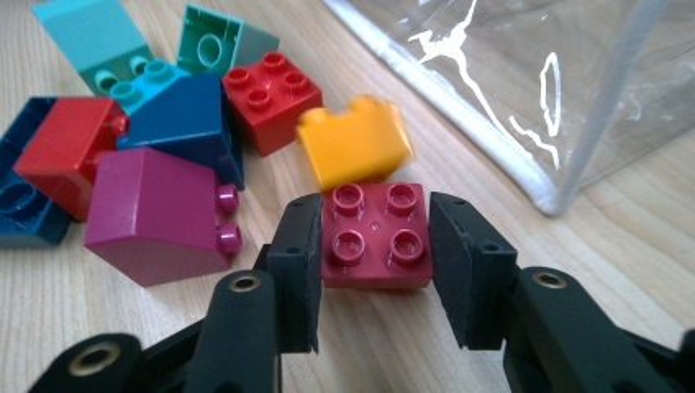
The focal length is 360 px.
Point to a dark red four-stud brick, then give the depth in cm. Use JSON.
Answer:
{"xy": [377, 225], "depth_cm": 9.3}

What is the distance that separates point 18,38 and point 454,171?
238 mm

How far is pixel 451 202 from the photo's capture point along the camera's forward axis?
89mm

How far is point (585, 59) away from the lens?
0.179m

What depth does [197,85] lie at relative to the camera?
12.8 cm

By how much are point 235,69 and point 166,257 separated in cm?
7.8

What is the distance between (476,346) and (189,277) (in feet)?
0.295

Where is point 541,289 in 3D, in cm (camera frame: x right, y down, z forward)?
(3.4, 1.6, 6.2)

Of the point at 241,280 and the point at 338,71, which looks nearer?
the point at 241,280

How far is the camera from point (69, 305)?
0.370 ft

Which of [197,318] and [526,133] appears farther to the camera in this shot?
[526,133]

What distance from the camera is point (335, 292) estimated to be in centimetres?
11.5

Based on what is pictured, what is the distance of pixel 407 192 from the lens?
0.097 metres

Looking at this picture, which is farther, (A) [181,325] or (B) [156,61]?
(B) [156,61]

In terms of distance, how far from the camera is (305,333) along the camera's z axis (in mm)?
71

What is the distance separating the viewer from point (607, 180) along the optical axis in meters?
0.138

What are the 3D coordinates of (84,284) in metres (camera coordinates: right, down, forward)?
(-0.086, 0.029, 0.116)

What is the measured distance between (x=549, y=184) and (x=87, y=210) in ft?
0.540

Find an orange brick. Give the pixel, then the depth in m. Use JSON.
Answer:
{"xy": [353, 141], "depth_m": 0.118}

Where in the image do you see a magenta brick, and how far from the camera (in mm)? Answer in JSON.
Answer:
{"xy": [151, 216], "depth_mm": 97}
